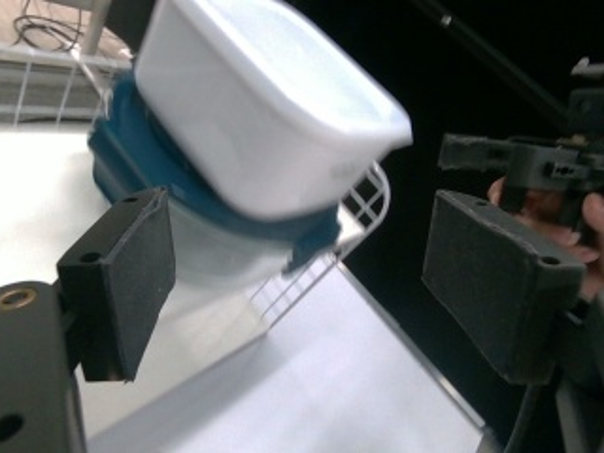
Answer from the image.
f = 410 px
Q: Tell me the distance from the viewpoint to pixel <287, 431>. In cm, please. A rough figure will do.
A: About 45 centimetres.
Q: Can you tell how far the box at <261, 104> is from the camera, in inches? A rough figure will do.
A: About 7 inches.
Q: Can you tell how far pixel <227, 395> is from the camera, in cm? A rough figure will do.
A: About 43 centimetres.
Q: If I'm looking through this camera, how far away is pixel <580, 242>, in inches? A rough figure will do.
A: About 13 inches.
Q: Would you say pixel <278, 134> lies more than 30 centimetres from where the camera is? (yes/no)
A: No.
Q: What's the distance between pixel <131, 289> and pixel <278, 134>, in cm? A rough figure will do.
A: About 10 centimetres.
